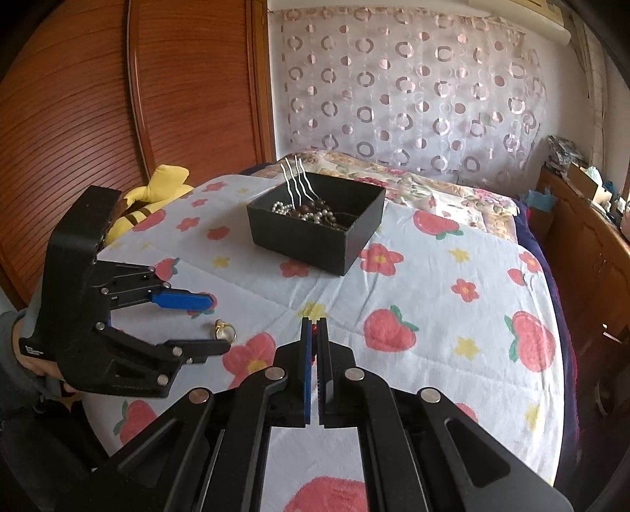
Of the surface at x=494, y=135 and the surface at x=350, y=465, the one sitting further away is the surface at x=494, y=135.
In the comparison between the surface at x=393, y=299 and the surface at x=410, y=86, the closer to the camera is the surface at x=393, y=299.
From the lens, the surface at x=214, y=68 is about 76.0 cm away.
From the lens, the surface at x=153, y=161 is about 70.7 cm away.
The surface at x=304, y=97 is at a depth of 176.6 cm.
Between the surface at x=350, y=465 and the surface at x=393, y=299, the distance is 15.5 cm.
